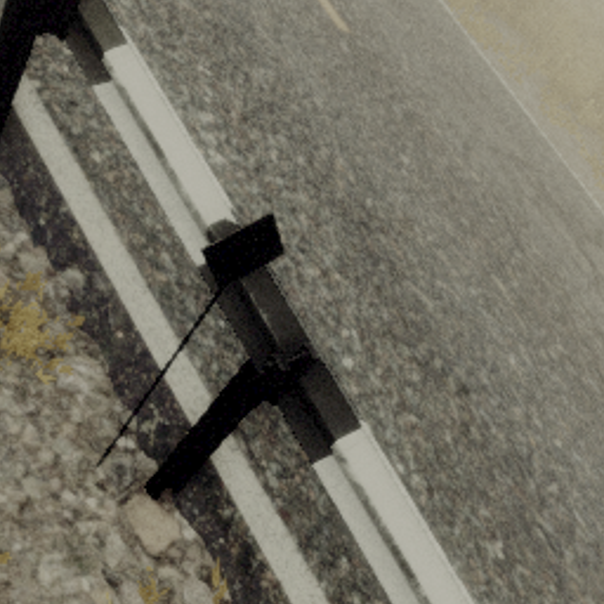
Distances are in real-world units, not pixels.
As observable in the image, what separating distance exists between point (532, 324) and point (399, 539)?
11.9 ft

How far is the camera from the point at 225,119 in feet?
17.2

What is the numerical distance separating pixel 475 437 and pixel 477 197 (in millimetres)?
3026

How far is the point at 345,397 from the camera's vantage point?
2.72 m

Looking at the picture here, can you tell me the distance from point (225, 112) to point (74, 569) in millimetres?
3375

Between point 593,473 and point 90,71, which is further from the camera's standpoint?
point 593,473

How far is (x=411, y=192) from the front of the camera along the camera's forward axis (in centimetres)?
611

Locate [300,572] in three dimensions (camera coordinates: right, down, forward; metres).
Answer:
(0.00, 1.18, 3.11)

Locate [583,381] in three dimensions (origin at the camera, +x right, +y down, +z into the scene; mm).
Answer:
(2193, 632, 5694)

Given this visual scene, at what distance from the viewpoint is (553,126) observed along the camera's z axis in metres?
11.3

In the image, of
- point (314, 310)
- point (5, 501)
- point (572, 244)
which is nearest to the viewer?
point (5, 501)

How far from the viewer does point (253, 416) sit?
3599mm

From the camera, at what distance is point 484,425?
453 centimetres

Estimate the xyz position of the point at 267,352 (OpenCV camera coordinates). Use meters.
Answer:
(-0.13, 0.23, 3.10)

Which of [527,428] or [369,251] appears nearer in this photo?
[527,428]

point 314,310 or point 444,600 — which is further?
point 314,310

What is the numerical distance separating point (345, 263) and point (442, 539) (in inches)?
76.0

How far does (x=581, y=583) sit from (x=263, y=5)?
5.14m

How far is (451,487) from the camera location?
3.98m

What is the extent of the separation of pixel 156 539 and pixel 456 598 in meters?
1.26

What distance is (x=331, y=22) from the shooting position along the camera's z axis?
747 centimetres

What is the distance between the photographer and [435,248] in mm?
5707

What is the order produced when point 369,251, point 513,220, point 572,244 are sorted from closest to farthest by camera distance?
point 369,251 → point 513,220 → point 572,244
